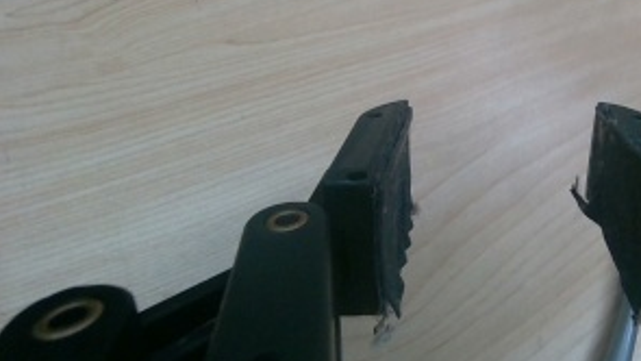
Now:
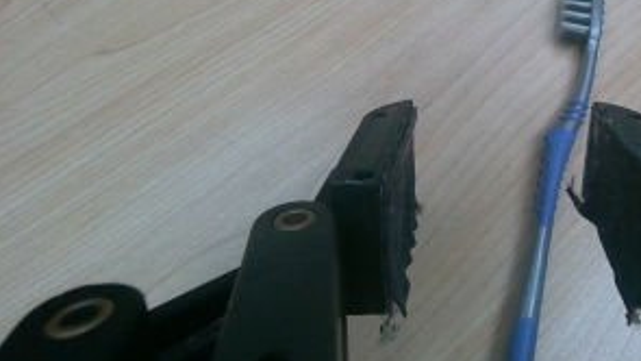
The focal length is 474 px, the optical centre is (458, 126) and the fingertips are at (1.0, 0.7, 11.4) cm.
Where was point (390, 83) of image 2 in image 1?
[495, 134]
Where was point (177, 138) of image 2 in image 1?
[280, 133]
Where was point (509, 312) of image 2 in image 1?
out of view
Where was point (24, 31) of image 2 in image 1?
[166, 8]
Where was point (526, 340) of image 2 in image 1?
out of view
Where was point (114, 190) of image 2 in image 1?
[206, 167]
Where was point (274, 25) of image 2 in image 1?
[395, 57]
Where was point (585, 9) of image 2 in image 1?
out of view
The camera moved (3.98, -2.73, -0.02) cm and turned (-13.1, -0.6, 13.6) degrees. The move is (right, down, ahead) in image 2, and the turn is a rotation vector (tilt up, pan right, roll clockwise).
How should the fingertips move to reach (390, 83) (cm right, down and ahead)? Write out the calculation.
Match in image 1: (495, 134)
Lens distortion: small
With the camera's turn undone = (495, 134) rotated by (13.1, 0.6, -13.6) degrees = (489, 15)
Shift in x = 489 − 390 = 99 px
Pixels from centre = 489 − 458 = 31 px
Depth = (focal length × move right − pixels from centre × move ahead) ÷ shift = (474 × 3.98 − 31 × (-0.02)) ÷ 99 = (1886.52 − (-0.62)) ÷ 99 = 1887.14 ÷ 99 = 19.1 cm
Right of the camera = (x − centre x) × depth ÷ focal length = (390 − 458) × 19.1 ÷ 474 = -2.7 cm
Down from the camera = (y − centre y) × depth ÷ focal length = (83 − 126) × 19.1 ÷ 474 = -1.7 cm
Offset = (right, down, depth) − fingertips = (-2.7, -1.7, 19.1) − (1.0, 0.7, 11.4) = (-3.7, -2.4, 7.7) cm
Between the fingers? no
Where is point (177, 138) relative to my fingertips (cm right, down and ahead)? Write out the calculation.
Match in image 1: (280, 133)
Lens distortion: small
With the camera's turn undone = (280, 133) rotated by (13.1, 0.6, -13.6) degrees = (277, 66)
Shift in x = 277 − 177 = 100 px
Pixels from centre = 277 − 458 = -181 px
Depth = (focal length × move right − pixels from centre × move ahead) ÷ shift = (474 × 3.98 − (-181) × (-0.02)) ÷ 100 = (1886.52 − 3.62) ÷ 100 = 1882.9 ÷ 100 = 18.8 cm
Right of the camera = (x − centre x) × depth ÷ focal length = (177 − 458) × 18.8 ÷ 474 = -11.1 cm
Down from the camera = (y − centre y) × depth ÷ focal length = (138 − 126) × 18.8 ÷ 474 = 0.5 cm
Offset = (right, down, depth) − fingertips = (-11.1, 0.5, 18.8) − (1.0, 0.7, 11.4) = (-12.1, -0.2, 7.4) cm
Between the fingers? no
